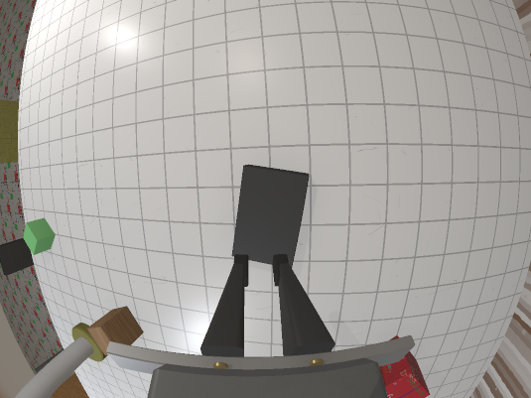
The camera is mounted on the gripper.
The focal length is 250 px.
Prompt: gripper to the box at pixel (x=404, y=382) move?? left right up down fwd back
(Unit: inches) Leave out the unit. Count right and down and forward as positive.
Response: (6.8, 6.9, -1.7)

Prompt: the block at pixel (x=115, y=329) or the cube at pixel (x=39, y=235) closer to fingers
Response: block

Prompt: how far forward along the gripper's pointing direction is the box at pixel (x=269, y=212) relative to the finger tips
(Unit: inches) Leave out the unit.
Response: 4.0

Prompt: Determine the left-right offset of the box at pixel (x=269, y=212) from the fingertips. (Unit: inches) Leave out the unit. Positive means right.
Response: 0.6

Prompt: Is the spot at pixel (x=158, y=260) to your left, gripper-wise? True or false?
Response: True.

